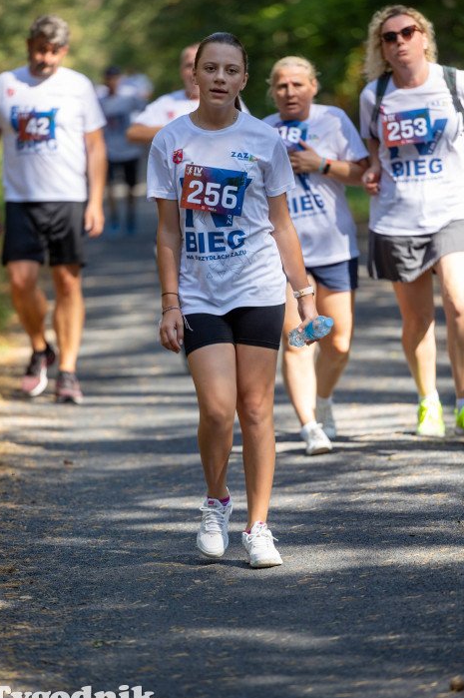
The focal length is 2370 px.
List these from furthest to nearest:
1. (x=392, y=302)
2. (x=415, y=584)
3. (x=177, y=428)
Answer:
(x=392, y=302)
(x=177, y=428)
(x=415, y=584)

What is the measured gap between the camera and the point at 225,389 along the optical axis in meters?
9.16

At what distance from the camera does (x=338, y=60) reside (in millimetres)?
40180

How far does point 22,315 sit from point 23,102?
177 cm

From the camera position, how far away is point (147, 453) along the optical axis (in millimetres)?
14329

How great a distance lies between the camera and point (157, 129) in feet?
53.4

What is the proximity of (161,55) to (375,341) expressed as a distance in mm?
50550

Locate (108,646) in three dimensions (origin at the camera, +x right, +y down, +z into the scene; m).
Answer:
(-0.41, 0.98, 7.81)

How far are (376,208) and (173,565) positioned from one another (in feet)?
14.0

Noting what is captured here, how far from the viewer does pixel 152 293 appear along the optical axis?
91.7 feet

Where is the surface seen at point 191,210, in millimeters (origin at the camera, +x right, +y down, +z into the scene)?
(-160, -544, 9312)

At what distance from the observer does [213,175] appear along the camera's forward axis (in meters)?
9.16

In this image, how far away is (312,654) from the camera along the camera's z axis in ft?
24.5

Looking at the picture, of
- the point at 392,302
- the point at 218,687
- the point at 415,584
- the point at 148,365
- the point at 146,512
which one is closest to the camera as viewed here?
the point at 218,687

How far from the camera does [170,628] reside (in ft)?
26.7

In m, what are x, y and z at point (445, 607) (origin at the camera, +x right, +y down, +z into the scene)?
(0.73, 0.88, 8.09)

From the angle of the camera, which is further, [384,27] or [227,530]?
[384,27]

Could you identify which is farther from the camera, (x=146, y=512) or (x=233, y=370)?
(x=146, y=512)

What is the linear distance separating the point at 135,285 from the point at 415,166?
1620 cm

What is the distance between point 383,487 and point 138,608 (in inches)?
127

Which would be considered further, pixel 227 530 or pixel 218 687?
pixel 227 530

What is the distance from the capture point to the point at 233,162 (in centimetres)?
919

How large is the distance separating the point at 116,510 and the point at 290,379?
2.01 meters
